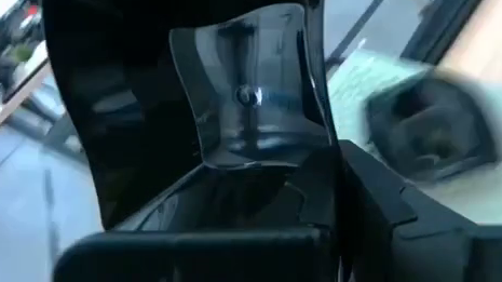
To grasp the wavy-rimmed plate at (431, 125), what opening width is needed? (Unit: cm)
7.5 cm
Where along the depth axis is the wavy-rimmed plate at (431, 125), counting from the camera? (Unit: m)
0.244 m
